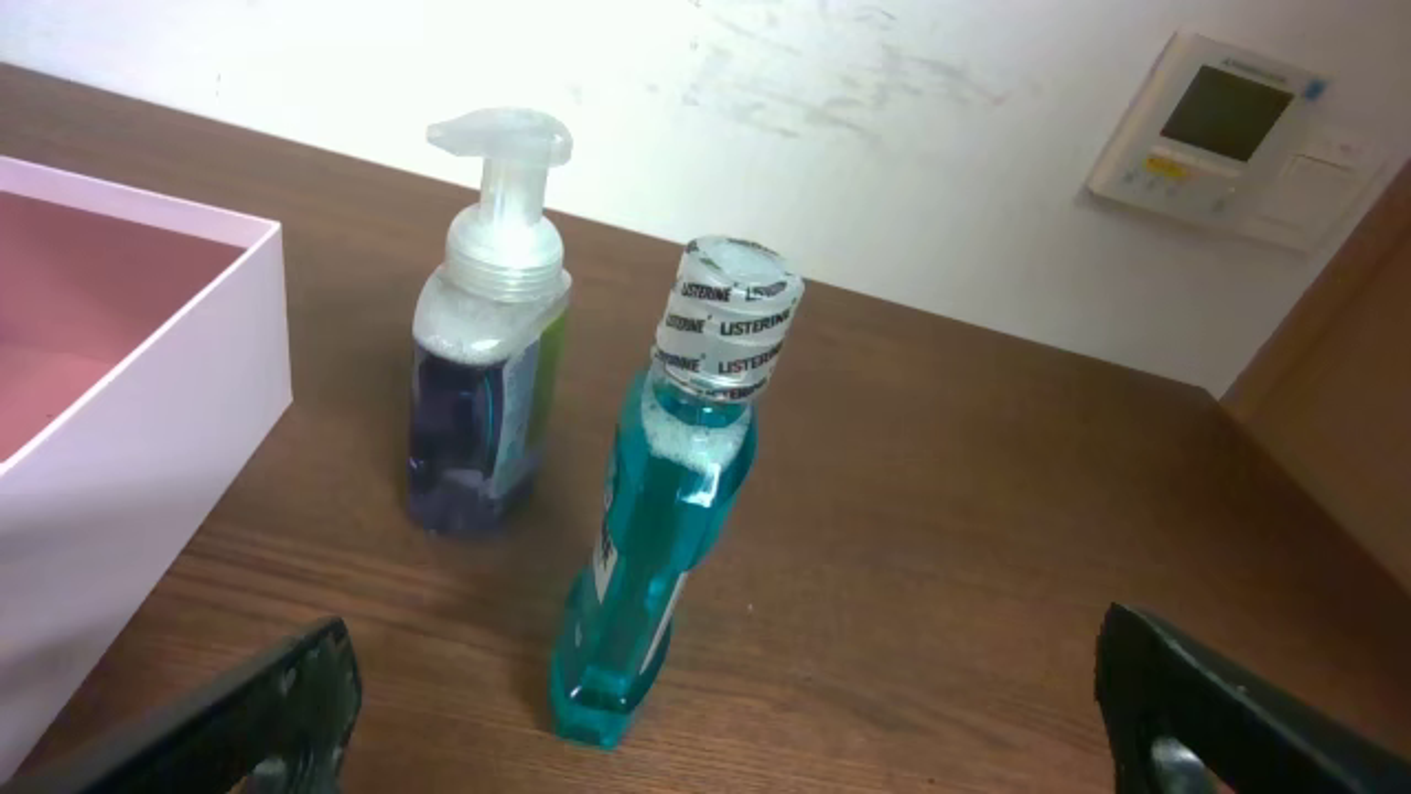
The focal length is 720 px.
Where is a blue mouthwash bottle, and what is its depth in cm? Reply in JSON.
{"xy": [684, 451], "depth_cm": 18.4}
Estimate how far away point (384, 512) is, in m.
0.305
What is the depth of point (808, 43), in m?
0.528
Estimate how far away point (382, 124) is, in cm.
56.1
